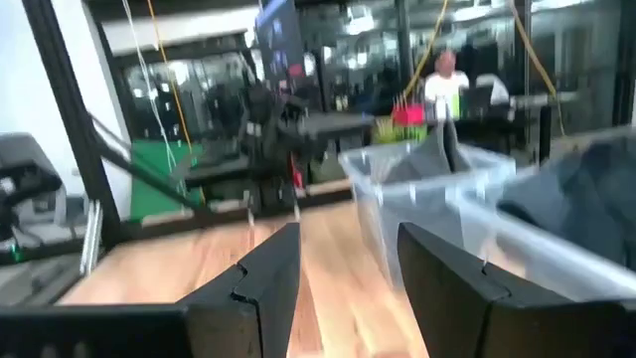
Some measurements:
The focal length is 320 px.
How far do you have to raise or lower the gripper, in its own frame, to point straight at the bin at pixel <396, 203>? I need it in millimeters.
102 mm down
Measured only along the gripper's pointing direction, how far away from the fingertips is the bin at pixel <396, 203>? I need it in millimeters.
~247 mm
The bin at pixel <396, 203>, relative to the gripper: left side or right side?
Right
